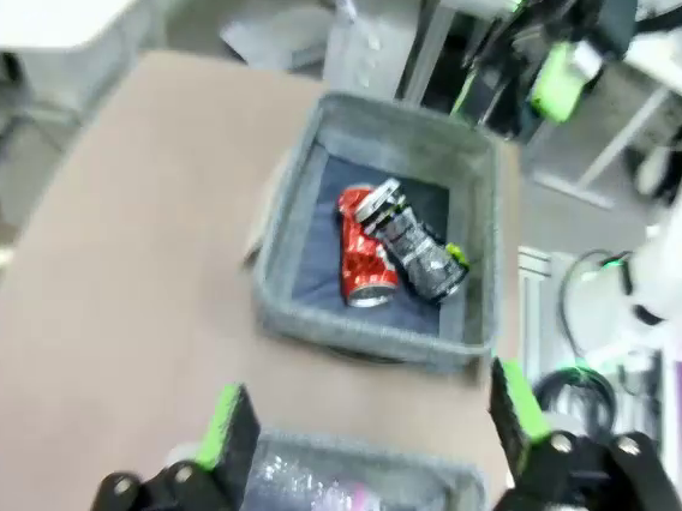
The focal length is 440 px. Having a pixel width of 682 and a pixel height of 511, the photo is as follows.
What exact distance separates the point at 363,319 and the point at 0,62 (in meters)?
2.248

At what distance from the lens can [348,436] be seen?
1.272ft

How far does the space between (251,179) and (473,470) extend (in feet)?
1.289

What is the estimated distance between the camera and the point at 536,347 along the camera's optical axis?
62.1 centimetres

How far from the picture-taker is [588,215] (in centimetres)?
176.8

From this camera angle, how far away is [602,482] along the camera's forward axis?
0.264ft

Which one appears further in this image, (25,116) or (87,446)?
(25,116)

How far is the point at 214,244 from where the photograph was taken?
45.9 cm

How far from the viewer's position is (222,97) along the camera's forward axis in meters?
0.565

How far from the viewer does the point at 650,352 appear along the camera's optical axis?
1.973 ft

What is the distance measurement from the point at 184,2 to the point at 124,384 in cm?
239.7

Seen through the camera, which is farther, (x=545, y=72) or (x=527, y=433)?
(x=545, y=72)

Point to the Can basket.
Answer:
(280, 241)

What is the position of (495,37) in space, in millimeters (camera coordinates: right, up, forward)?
(106, 151, 263)

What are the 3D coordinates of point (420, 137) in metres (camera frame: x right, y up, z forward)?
(0.098, 0.147, 0.521)

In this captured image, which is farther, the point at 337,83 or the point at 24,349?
the point at 337,83

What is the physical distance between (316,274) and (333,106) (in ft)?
0.667

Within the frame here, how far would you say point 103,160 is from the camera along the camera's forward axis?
0.484 m
